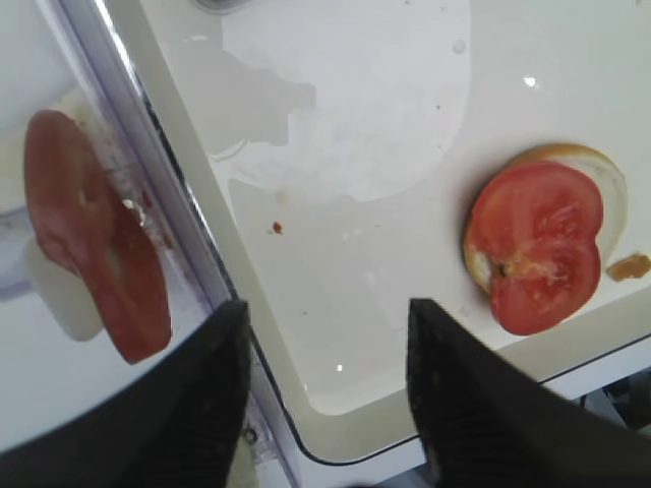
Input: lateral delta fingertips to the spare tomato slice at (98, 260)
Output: To line the gripper up with the spare tomato slice at (98, 260), it needs to move 7.0 centimeters left.
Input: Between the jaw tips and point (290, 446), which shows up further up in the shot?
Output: In the shot, the jaw tips appear further up.
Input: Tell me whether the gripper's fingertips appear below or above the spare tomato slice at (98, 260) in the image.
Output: In the image, the gripper's fingertips are below the spare tomato slice at (98, 260).
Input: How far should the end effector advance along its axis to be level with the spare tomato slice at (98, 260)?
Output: The along-axis distance from the fingertips to the spare tomato slice at (98, 260) works out to 3.6 centimeters.
